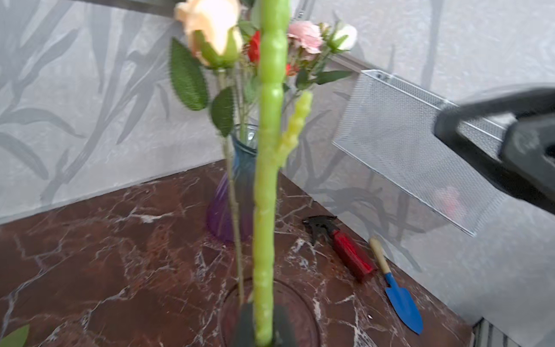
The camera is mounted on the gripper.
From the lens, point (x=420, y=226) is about 75.1 centimeters away.
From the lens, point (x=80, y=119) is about 51.9 centimeters away.
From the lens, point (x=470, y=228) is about 58.0 centimeters away.
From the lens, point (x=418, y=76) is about 67.7 centimeters away.
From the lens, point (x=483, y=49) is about 59.4 centimeters away.
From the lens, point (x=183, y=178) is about 72.9 centimeters away.
